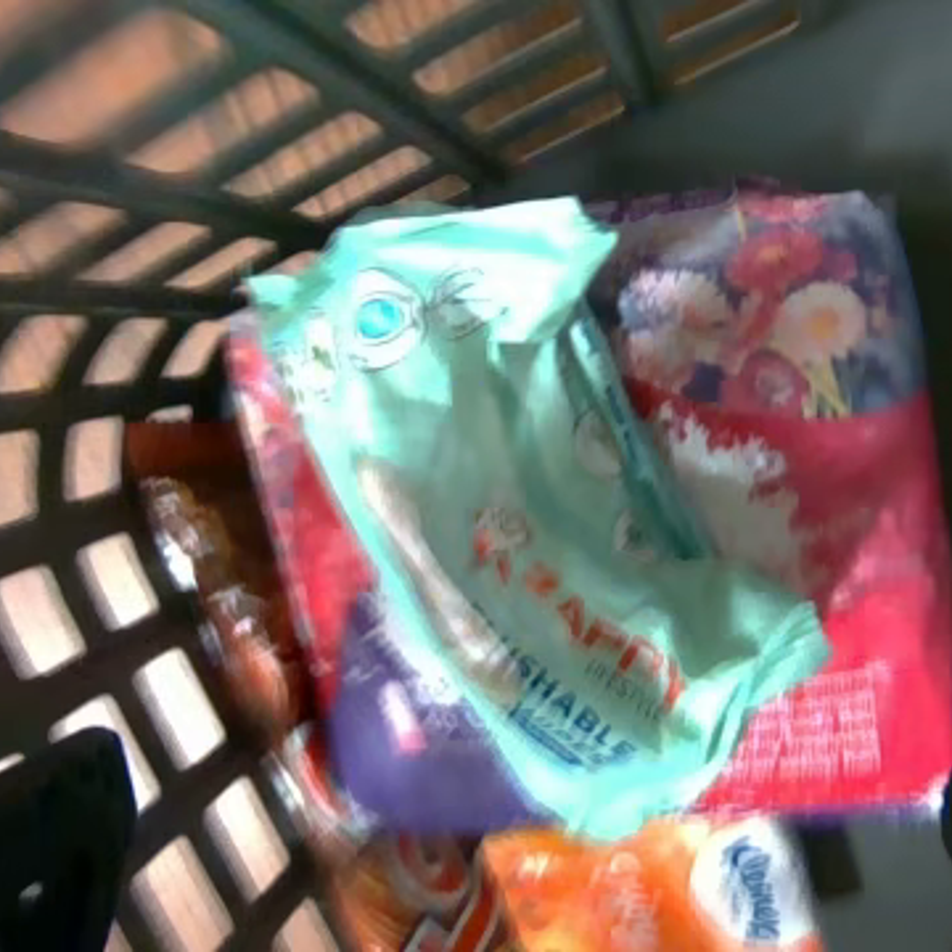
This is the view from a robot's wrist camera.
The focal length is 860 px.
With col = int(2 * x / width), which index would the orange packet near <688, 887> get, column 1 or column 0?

Column 1.

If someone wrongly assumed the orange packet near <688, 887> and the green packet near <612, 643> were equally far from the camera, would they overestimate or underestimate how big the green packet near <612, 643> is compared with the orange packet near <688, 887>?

Overestimate.

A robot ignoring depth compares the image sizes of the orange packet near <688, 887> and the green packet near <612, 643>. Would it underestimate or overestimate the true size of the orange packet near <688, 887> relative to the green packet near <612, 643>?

Underestimate.

